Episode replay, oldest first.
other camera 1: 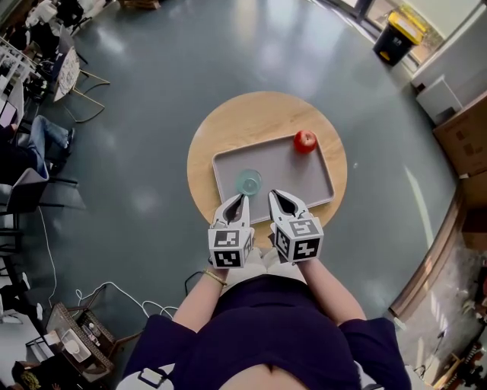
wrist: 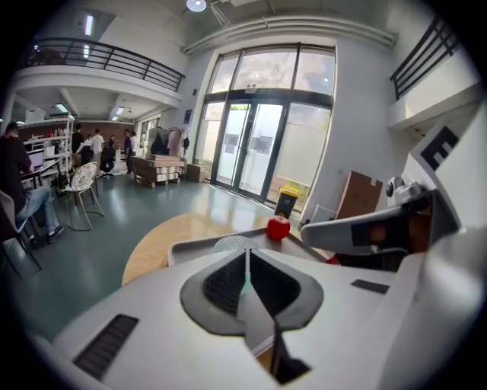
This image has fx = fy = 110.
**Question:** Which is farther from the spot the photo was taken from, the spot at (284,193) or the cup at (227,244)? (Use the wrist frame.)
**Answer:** spot at (284,193)

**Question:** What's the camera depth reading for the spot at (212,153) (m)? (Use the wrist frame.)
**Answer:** 3.14

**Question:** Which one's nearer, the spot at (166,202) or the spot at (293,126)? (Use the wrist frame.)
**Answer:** spot at (166,202)

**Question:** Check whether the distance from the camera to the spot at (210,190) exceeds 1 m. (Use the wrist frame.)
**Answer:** Yes.

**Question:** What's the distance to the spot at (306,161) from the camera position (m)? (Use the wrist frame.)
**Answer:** 2.21

